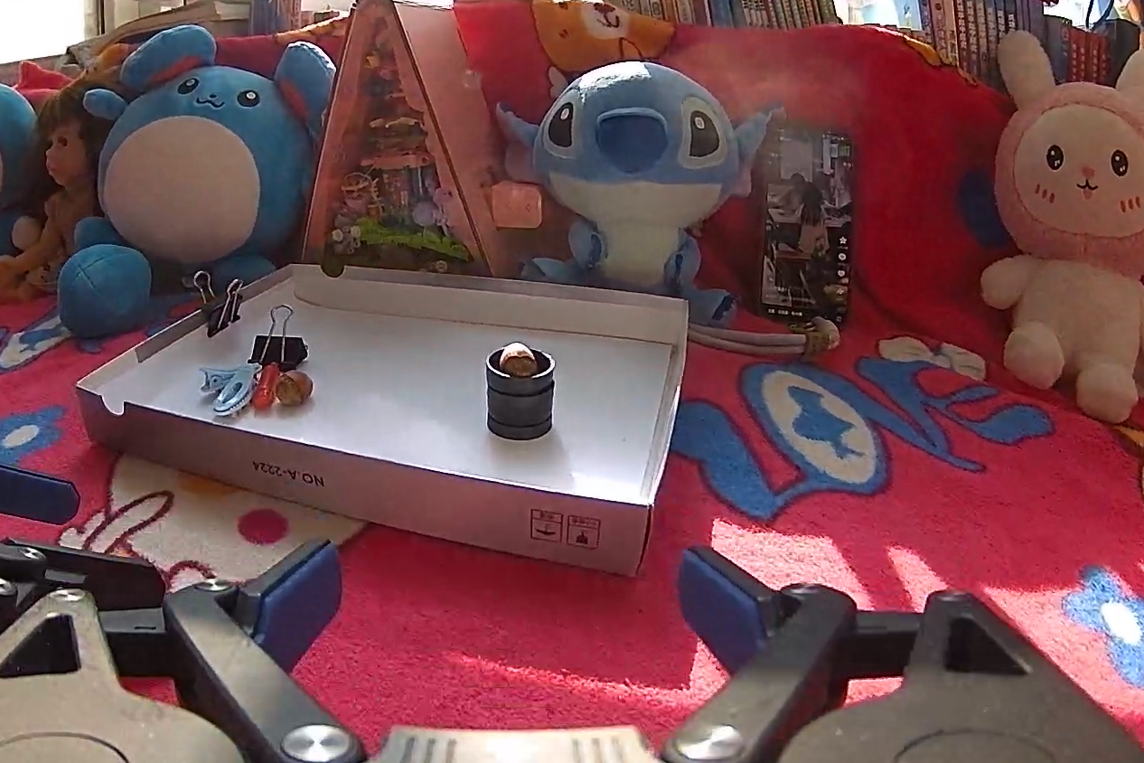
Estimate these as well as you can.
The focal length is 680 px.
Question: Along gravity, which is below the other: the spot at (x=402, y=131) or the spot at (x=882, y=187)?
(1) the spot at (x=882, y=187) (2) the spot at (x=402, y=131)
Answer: 1

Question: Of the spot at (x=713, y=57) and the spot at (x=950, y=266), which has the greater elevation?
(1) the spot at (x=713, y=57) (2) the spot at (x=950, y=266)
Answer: 1

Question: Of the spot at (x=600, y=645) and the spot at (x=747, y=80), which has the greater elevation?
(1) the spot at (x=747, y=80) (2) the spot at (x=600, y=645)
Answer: 1

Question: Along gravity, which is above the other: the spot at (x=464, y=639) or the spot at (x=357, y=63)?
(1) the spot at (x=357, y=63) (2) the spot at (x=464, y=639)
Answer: 1

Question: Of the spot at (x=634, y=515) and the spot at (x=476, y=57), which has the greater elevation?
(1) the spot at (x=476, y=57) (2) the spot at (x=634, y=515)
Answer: 1

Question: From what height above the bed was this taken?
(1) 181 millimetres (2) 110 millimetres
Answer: 1

